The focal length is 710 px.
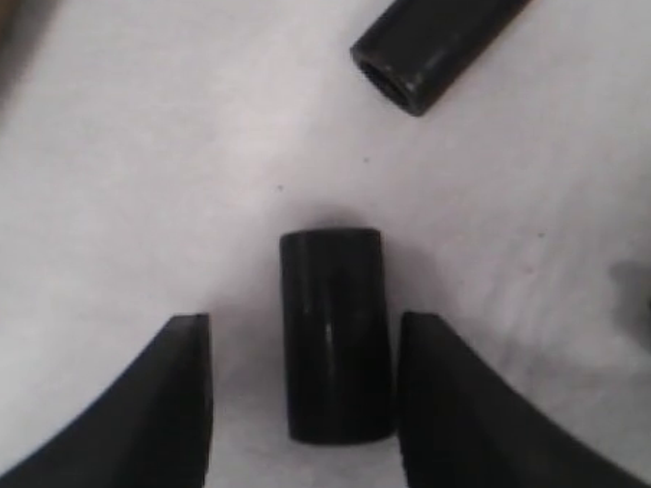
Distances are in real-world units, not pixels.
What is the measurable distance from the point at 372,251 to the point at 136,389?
0.045m

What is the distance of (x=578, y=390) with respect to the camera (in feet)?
0.421

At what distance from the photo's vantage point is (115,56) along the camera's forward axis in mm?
134

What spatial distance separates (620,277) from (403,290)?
3.7 centimetres

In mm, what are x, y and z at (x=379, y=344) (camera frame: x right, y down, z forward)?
(9, 16, 117)

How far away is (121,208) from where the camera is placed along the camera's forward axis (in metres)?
0.133

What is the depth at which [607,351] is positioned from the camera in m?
0.128

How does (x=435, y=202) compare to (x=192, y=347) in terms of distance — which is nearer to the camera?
(x=192, y=347)

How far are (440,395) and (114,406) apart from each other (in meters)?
0.041

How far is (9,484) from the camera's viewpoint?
2.82 inches

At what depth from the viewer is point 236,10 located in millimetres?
133

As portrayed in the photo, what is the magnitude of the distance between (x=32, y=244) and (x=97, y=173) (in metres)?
0.018

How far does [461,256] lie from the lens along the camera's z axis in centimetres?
13.0

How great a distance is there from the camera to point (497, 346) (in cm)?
12.9

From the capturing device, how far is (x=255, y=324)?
0.431 ft

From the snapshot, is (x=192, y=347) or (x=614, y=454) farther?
(x=614, y=454)

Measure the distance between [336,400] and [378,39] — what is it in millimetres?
59

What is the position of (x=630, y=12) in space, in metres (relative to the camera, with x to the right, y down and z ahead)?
(0.055, -0.042, 0.129)

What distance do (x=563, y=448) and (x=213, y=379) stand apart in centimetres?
6.9

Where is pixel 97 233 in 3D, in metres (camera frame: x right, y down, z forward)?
(-0.043, -0.002, 0.133)
